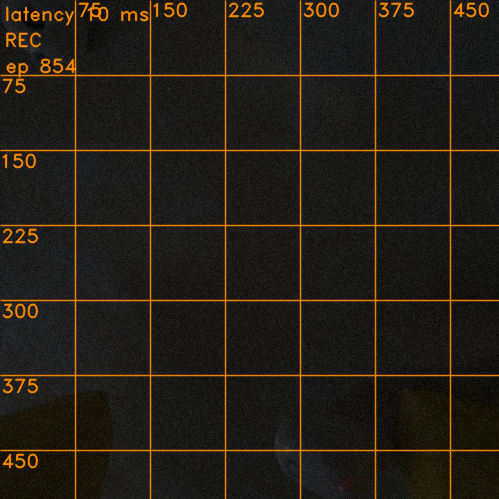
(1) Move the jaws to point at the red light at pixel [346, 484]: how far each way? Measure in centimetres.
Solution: right: 2 cm and down: 1 cm
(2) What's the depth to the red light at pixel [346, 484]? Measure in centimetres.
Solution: roughly 9 cm
